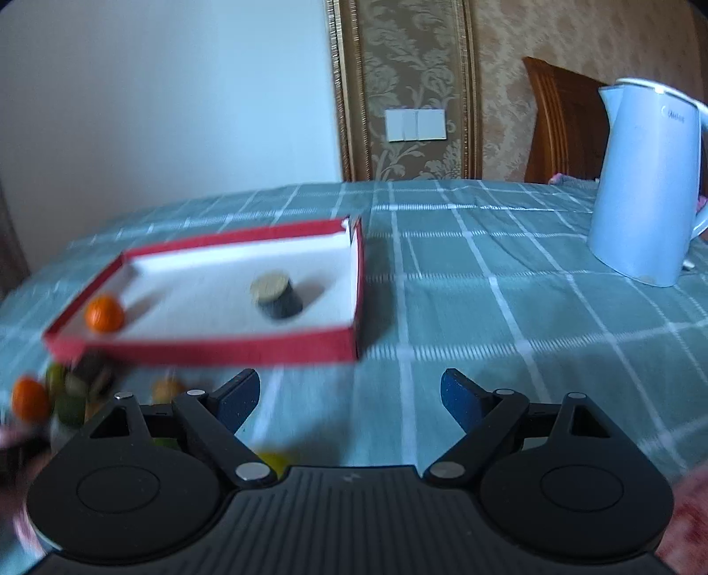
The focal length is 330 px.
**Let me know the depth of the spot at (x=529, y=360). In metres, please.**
0.208 m

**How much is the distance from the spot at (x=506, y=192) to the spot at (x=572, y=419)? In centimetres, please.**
56.4 cm

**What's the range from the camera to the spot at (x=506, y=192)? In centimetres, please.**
53.7 cm

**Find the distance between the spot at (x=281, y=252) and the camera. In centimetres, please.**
36.8 cm

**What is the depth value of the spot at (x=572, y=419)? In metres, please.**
0.068 m

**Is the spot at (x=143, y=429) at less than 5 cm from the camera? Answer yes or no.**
no

